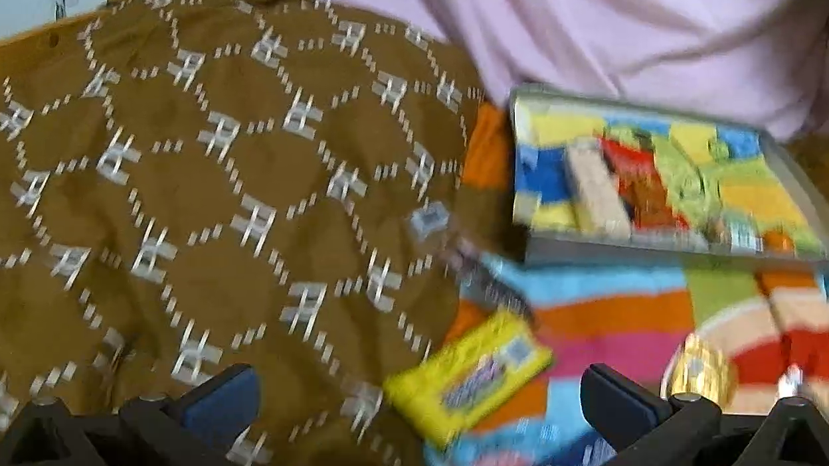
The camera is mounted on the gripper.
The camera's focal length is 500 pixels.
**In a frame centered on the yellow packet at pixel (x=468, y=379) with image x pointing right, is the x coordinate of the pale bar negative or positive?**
positive

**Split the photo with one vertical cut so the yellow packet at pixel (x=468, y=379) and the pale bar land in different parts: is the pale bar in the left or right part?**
right

